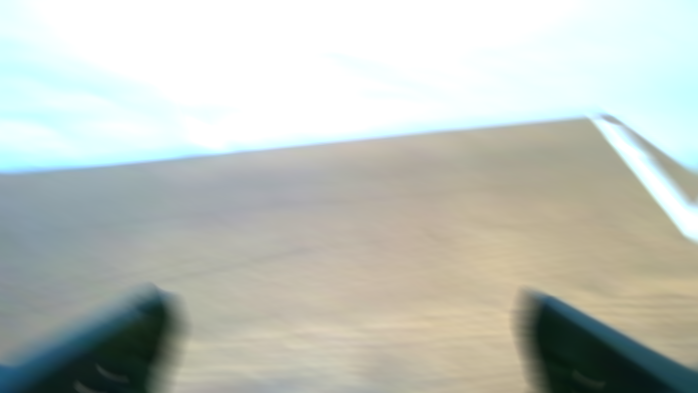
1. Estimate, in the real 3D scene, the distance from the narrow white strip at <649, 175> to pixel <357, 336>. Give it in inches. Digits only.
20.9
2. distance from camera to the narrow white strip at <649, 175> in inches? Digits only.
22.0
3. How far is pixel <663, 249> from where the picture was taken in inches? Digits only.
17.6
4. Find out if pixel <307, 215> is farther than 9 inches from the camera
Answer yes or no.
Yes
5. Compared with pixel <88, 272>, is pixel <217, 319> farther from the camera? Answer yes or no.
No
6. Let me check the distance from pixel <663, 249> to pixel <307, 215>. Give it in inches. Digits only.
18.4
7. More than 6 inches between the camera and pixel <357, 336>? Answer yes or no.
Yes
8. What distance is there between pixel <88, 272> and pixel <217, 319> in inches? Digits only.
8.1
